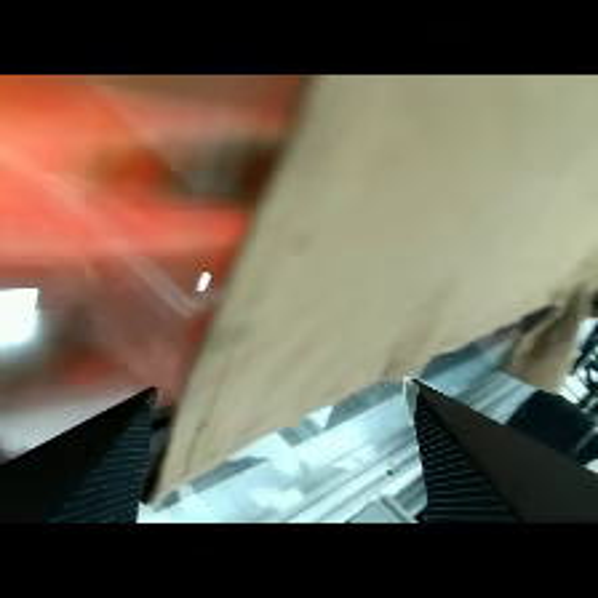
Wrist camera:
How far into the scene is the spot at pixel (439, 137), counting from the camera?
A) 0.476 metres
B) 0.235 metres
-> B
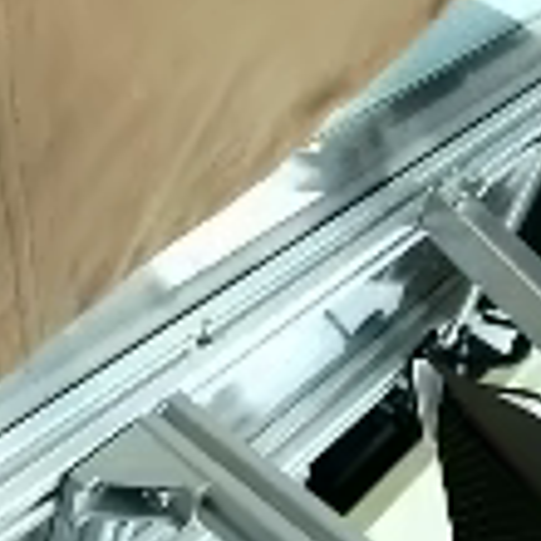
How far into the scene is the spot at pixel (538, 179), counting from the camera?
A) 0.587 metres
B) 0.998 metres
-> A
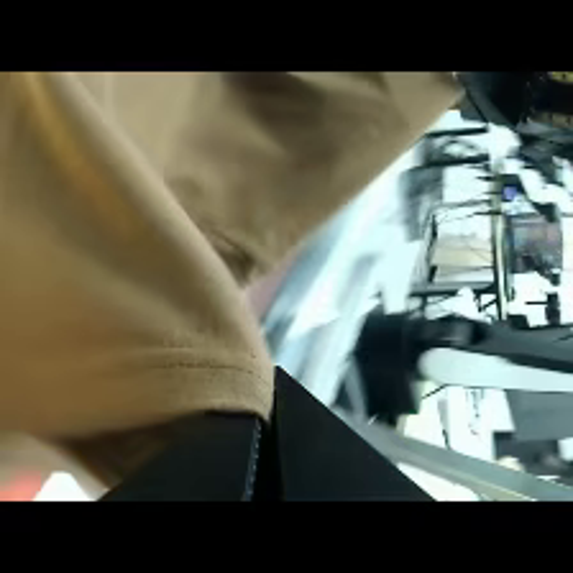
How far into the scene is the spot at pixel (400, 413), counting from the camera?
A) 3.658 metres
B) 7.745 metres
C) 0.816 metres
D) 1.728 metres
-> C
